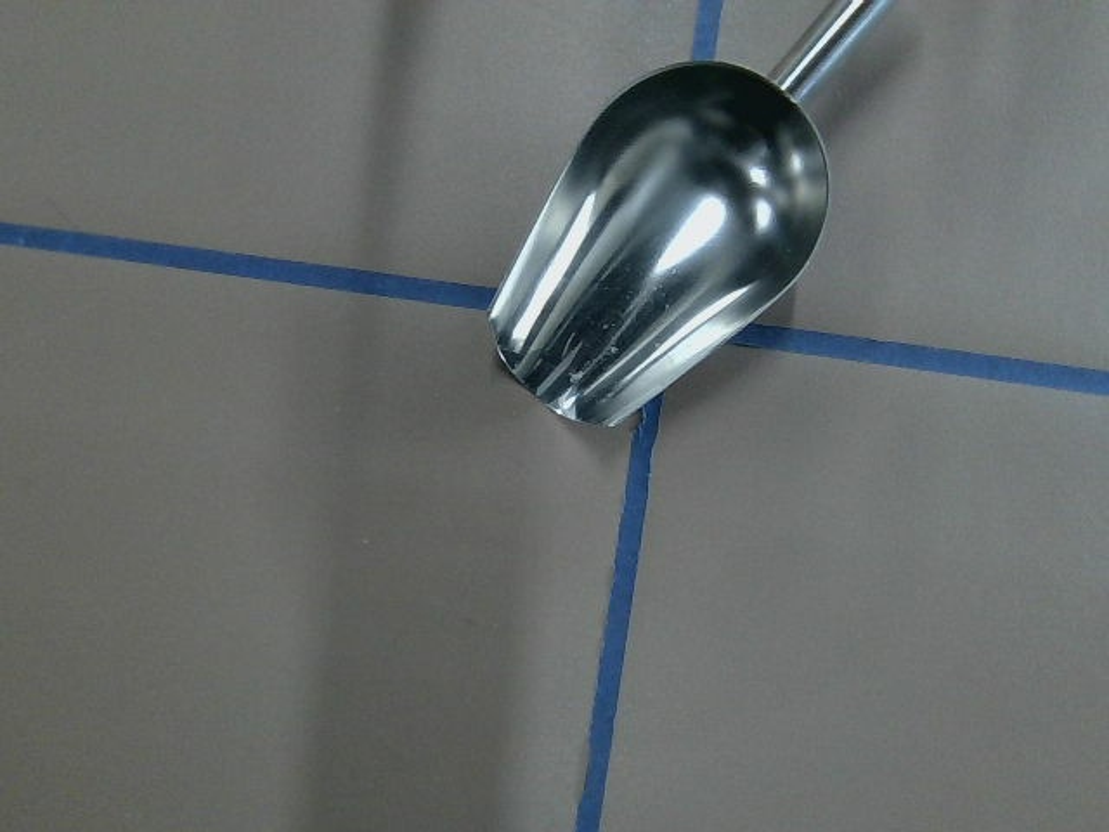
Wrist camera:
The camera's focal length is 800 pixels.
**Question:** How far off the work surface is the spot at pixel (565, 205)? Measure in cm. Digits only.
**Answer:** 2.9

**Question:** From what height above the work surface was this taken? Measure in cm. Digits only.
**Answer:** 34.1

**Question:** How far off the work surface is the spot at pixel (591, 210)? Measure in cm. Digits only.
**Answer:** 2.7

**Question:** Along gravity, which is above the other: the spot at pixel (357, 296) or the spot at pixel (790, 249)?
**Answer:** spot at pixel (790, 249)

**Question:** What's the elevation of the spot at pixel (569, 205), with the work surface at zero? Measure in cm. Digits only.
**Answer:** 2.9

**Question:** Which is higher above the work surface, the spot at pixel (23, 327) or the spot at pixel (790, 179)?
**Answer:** spot at pixel (790, 179)

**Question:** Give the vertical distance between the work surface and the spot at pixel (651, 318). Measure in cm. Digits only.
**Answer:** 2.1

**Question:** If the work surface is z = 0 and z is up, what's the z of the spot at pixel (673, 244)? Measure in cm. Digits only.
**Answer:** 2.4

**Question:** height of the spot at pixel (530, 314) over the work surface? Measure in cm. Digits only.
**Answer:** 1.6

